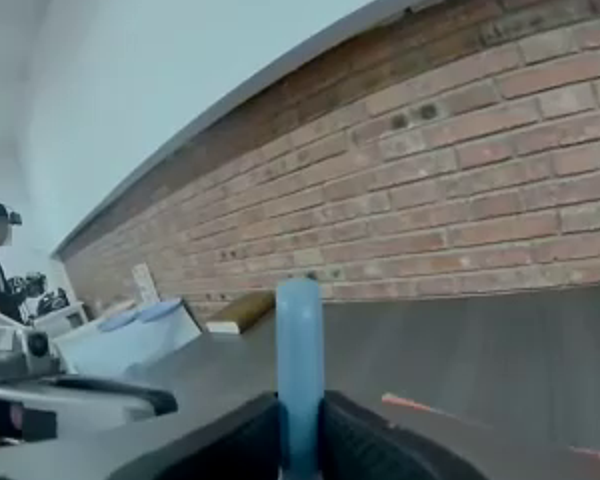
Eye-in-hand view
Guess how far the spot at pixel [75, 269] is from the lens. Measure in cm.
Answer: 285.7
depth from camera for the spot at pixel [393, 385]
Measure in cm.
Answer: 45.9
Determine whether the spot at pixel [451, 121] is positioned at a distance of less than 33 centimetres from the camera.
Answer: No
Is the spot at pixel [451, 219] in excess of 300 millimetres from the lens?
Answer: Yes
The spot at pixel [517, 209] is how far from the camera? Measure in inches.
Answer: 21.5
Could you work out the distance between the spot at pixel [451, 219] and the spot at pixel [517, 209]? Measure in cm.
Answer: 14.5
